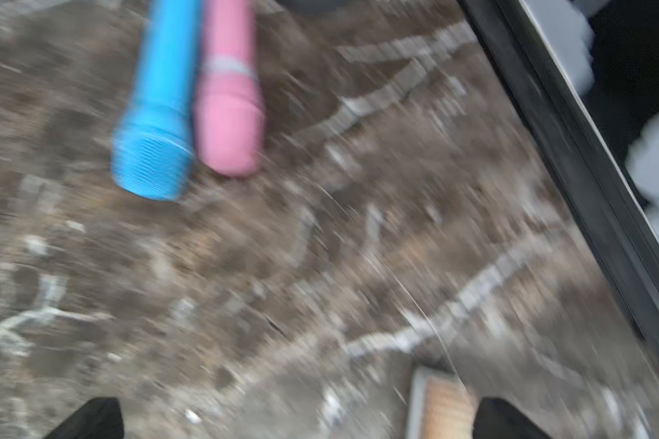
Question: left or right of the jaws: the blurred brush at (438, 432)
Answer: Right, as far as I can tell.

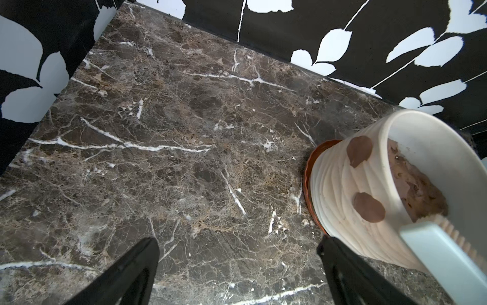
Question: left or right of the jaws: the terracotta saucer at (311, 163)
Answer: Right, as far as I can tell.

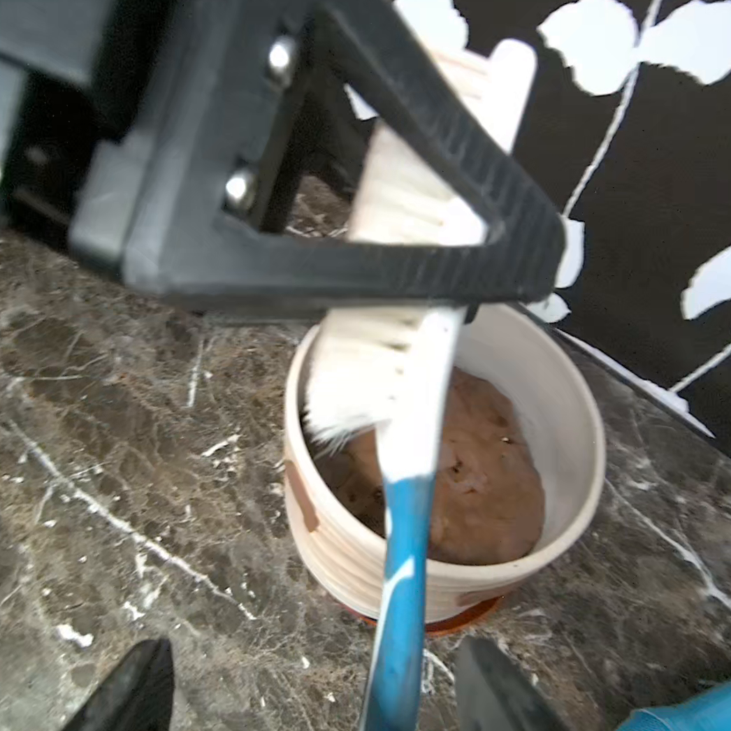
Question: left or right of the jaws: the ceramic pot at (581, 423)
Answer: Right, as far as I can tell.

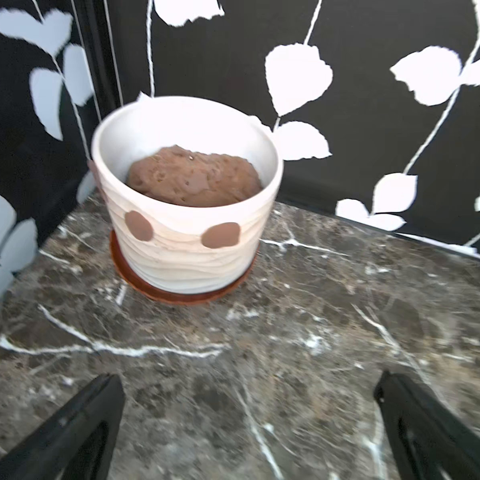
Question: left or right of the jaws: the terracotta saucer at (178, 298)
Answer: Left, as far as I can tell.

